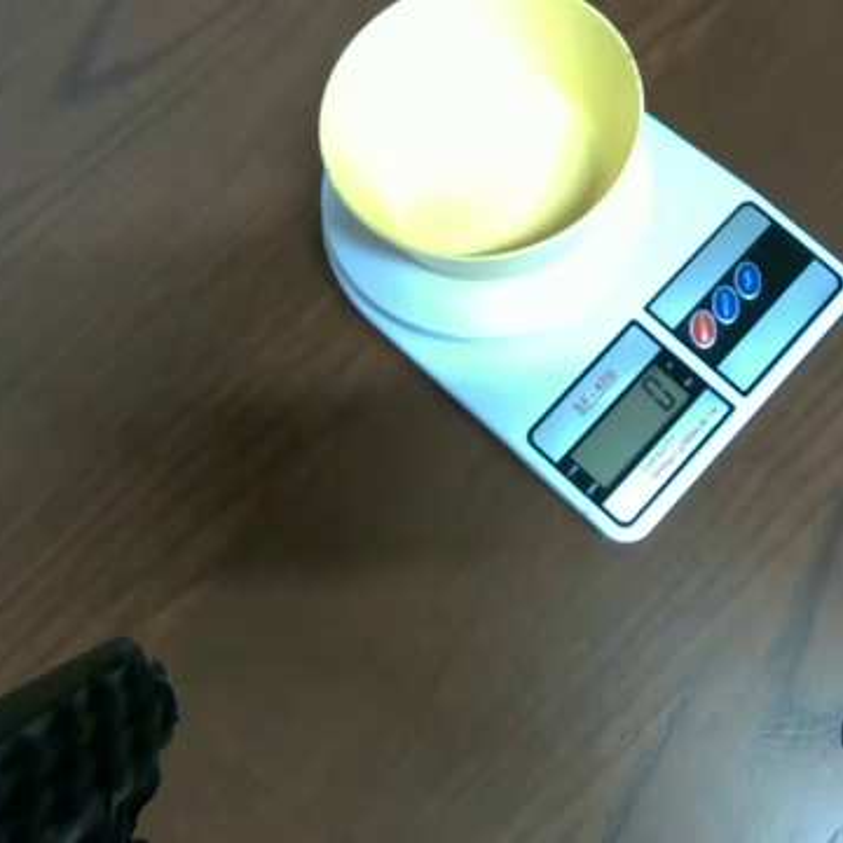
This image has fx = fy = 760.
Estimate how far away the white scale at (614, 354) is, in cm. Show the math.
True size: about 15.1 cm
Opposite edges: (453, 395), (680, 139)
Apparent size = sqrt((680 - 453)^2 + (395 - 139)^2) = 342 px
Depth = focal length * true size / apparent size = 760 * 15.1 / 342 = 33.6 cm
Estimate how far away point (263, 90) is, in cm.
39.1
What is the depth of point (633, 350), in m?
0.314
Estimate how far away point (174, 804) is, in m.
0.303
